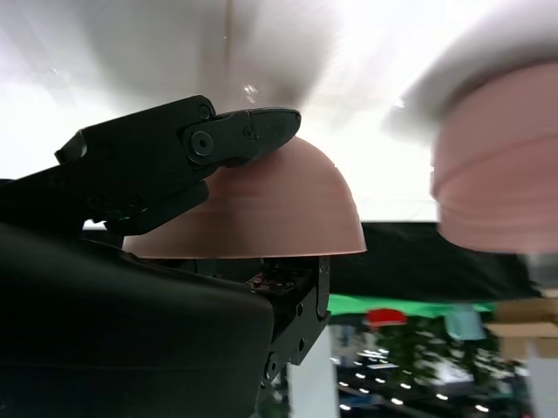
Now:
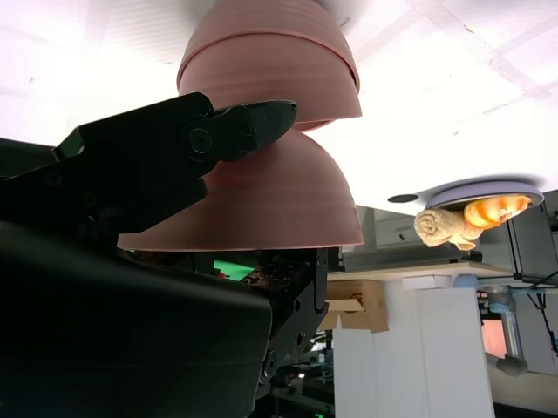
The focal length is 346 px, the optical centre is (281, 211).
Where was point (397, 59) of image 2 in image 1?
out of view
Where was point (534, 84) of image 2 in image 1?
out of view
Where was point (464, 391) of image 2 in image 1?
out of view
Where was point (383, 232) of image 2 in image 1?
out of view
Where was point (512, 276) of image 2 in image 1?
out of view
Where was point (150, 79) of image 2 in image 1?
[359, 162]
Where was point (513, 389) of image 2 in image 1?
out of view
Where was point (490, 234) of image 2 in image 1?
out of view
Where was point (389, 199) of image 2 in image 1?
out of view
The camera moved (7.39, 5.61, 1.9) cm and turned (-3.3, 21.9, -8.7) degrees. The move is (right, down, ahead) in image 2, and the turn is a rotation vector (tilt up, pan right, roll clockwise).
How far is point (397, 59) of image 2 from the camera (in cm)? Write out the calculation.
In image 1: out of view, so can't triangulate
Estimated depth ≈ 28.3 cm
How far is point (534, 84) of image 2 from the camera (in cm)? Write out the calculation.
In image 1: out of view, so can't triangulate
Estimated depth ≈ 32.0 cm
